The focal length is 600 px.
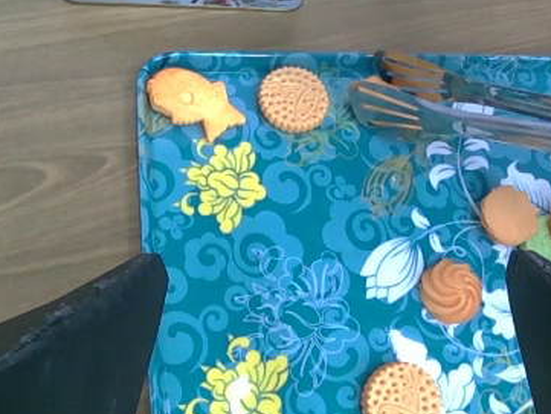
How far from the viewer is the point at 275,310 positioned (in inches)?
14.13

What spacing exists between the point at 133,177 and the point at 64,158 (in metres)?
0.04

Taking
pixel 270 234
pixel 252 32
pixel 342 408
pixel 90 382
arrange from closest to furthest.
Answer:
pixel 90 382, pixel 342 408, pixel 270 234, pixel 252 32

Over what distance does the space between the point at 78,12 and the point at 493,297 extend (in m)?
0.33

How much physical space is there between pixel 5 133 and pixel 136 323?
0.28 m

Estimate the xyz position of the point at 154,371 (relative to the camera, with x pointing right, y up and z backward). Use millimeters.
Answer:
(-65, -90, -337)

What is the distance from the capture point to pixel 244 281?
362 millimetres

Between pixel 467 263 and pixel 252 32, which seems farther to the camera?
pixel 252 32

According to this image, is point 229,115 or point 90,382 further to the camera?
point 229,115

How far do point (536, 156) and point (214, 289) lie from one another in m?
0.25

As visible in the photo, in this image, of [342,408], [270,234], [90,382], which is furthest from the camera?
[270,234]

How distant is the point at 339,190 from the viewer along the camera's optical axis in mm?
390

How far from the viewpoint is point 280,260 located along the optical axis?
369 mm

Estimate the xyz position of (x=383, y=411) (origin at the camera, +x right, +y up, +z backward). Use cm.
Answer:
(6.2, -11.7, -33.8)

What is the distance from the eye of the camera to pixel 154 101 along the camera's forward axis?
1.233ft

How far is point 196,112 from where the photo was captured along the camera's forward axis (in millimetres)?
379

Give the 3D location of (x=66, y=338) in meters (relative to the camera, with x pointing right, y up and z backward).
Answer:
(-0.034, -0.021, -0.101)

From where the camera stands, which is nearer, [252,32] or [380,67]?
[380,67]

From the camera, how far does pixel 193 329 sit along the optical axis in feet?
1.15

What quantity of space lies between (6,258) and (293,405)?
0.18 meters

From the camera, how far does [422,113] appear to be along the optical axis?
0.36 meters

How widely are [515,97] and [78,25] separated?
28.2 centimetres

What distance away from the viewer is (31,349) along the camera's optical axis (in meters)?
0.09
